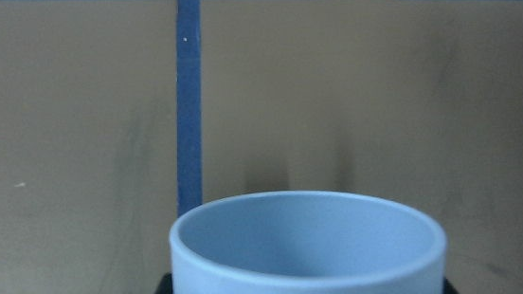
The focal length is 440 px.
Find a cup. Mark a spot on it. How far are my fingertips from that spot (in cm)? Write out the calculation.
Where the fingertips would meet: pixel (299, 287), depth ≈ 16.0 cm
Cup: pixel (347, 248), depth ≈ 17.8 cm
Forward = object depth − fingertip depth = 17.8 − 16.0 = 1.8 cm
Right of the fingertips ≈ 2.1 cm
Down from the fingertips ≈ -1.0 cm
Distance = √(forward² + right² + down²) = √(1.8² + 2.1² + (-1.0)²) = 2.9 cm
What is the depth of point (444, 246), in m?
0.183
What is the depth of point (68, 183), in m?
0.176
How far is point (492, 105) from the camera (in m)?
0.195
